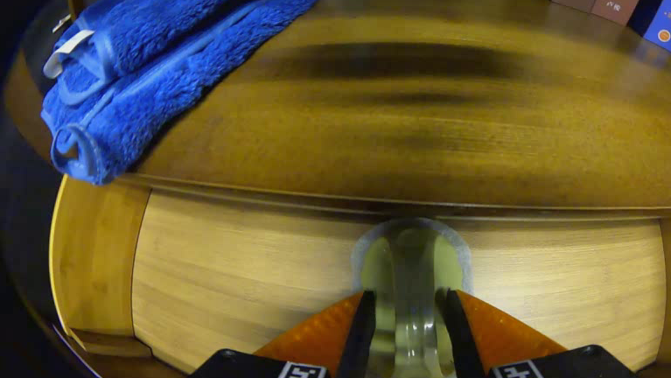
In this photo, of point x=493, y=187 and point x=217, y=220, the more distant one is point x=217, y=220.
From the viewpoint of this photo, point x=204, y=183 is 9.1 cm away.
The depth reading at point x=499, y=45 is 9.8 cm.
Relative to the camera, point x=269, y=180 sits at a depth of 8.6 cm.
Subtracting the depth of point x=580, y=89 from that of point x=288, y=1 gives 4.4 cm.
